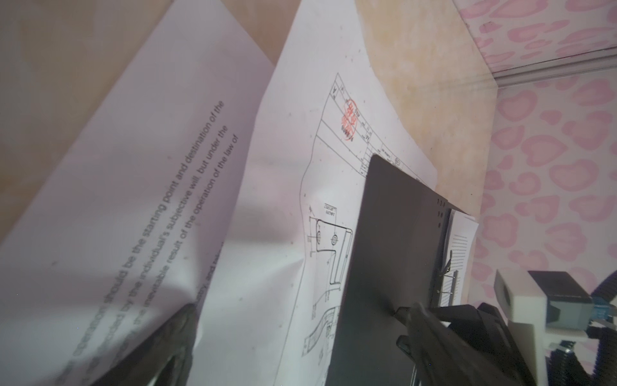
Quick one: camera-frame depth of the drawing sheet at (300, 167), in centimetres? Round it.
Around 13 centimetres.
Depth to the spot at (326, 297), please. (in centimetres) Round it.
It's 16 centimetres away.
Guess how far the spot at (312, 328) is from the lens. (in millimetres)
Around 157 millimetres.
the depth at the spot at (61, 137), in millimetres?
About 65 millimetres from the camera.
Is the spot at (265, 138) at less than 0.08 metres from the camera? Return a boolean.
false
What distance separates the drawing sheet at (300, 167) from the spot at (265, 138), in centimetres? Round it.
Looks like 3 centimetres.
